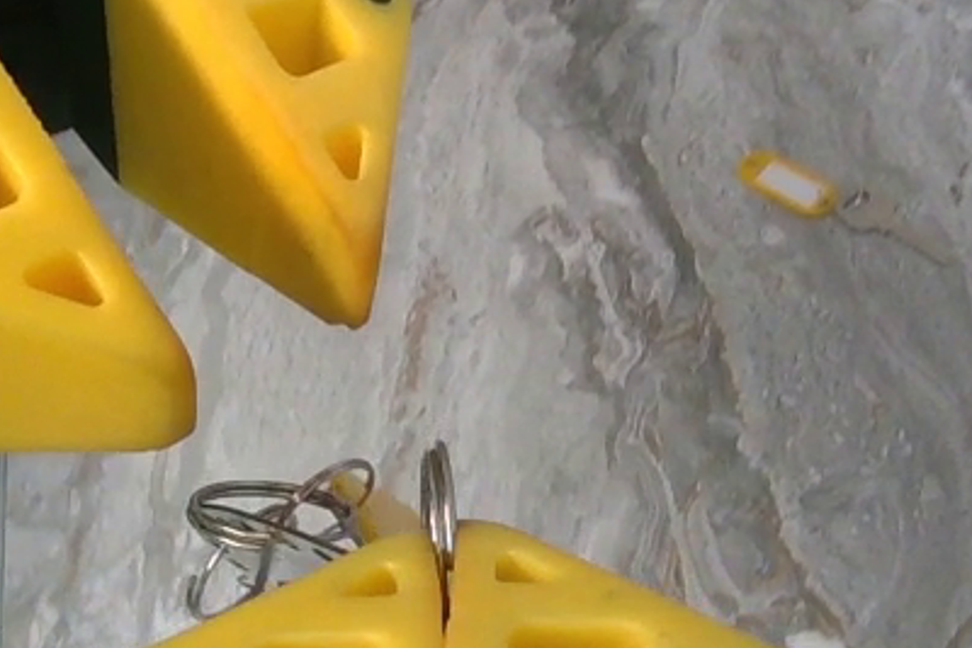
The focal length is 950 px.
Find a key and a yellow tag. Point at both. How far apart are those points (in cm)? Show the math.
Key: pixel (863, 212), depth ≈ 42.1 cm
Yellow tag: pixel (773, 175), depth ≈ 44.3 cm
Offset in the image plane ≈ 3.7 cm
Depth offset = 44.3 − 42.1 = 2.2 cm
Straight-line distance = √(offset in the image plane² + depth offset²) = √(3.7² + 2.2²) = 4.3 cm
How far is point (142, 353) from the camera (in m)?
0.084
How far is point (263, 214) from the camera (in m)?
0.112
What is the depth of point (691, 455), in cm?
36.8
